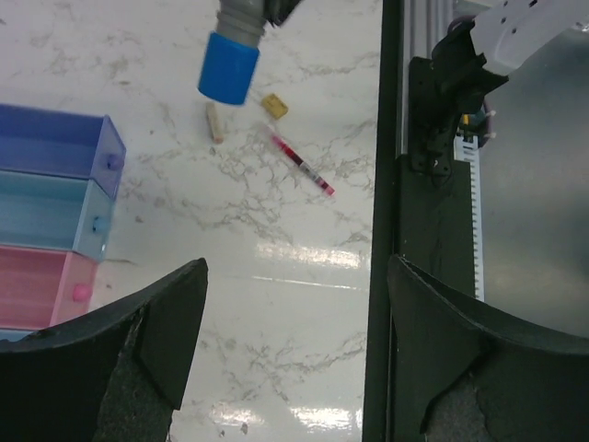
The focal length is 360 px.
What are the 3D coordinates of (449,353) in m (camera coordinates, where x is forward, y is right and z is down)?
(0.089, 0.037, 0.032)

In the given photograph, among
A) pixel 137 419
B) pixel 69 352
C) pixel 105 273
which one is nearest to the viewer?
pixel 69 352

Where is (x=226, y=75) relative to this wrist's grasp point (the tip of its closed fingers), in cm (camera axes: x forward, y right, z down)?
(3.6, -3.6, -9.4)

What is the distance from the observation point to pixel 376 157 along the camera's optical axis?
53.3 cm

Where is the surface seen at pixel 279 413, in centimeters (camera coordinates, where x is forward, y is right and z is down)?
(41.4, -2.4, 22.1)

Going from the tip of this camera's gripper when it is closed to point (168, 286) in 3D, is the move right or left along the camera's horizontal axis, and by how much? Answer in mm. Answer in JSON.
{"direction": "left", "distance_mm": 39}

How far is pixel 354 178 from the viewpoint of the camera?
510mm

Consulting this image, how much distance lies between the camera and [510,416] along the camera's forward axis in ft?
0.215

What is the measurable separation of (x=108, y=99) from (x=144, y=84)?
0.167 ft

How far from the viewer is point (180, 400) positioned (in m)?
0.119

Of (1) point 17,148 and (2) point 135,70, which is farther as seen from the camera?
(2) point 135,70

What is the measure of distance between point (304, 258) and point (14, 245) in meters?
0.306

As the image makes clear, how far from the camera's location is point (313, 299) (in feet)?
1.493

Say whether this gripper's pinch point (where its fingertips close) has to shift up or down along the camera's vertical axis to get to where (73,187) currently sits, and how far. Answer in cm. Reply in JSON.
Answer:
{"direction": "up", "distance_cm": 5.6}

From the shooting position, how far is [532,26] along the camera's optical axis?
0.361 m

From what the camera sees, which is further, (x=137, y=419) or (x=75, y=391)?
(x=137, y=419)

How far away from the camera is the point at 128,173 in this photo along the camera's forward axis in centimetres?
45.1

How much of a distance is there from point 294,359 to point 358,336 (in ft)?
0.280

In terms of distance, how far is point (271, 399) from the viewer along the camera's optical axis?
0.416 m

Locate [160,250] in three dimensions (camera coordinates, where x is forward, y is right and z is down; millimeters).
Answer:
(434, -168, 34)

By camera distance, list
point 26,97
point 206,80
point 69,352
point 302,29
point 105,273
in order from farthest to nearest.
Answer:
1. point 302,29
2. point 26,97
3. point 105,273
4. point 206,80
5. point 69,352

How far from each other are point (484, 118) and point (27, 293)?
66.5 cm

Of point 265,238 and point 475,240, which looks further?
point 475,240

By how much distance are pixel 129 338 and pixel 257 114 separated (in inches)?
18.08

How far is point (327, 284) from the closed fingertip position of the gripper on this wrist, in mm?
322

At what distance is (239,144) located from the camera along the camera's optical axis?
489mm

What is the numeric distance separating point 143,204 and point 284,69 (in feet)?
0.924
